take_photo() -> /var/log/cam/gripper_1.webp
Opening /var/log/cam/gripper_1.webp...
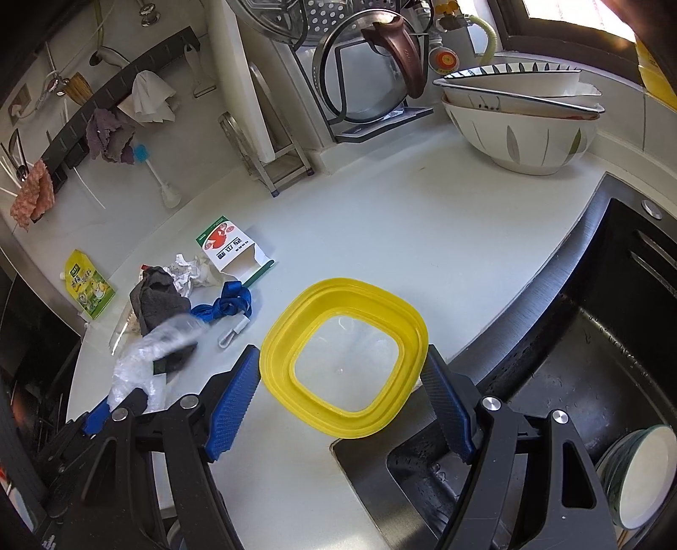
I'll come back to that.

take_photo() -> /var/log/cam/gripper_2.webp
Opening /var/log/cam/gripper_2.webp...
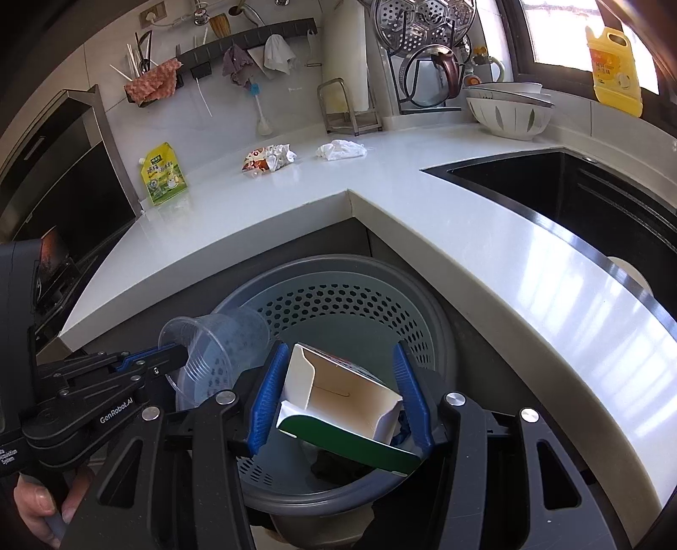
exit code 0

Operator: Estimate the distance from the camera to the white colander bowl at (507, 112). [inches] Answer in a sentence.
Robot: The camera sees the white colander bowl at (507, 112) at a depth of 13.3 inches.
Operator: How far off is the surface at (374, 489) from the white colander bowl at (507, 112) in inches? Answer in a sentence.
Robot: The Euclidean distance from the white colander bowl at (507, 112) to the surface at (374, 489) measures 23.4 inches.
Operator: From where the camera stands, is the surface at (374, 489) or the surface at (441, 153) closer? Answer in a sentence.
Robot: Between the surface at (374, 489) and the surface at (441, 153), the lens is nearest to the surface at (374, 489).
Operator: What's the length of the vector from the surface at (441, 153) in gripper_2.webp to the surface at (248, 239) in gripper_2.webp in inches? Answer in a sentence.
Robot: As the crow flies, the surface at (441, 153) in gripper_2.webp to the surface at (248, 239) in gripper_2.webp is 12.1 inches.
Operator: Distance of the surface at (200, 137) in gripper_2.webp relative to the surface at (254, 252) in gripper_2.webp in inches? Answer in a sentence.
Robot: Going straight from the surface at (254, 252) in gripper_2.webp to the surface at (200, 137) in gripper_2.webp covers 25.0 inches.
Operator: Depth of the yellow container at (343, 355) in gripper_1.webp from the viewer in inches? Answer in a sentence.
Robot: The range from the camera to the yellow container at (343, 355) in gripper_1.webp is 7.0 inches.
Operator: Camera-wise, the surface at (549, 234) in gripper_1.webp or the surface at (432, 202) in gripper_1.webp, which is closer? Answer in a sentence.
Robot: In the comparison between the surface at (549, 234) in gripper_1.webp and the surface at (432, 202) in gripper_1.webp, the closer to the camera is the surface at (549, 234) in gripper_1.webp.
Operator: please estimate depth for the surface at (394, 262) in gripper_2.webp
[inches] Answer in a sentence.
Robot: The depth at the surface at (394, 262) in gripper_2.webp is 11.6 inches.
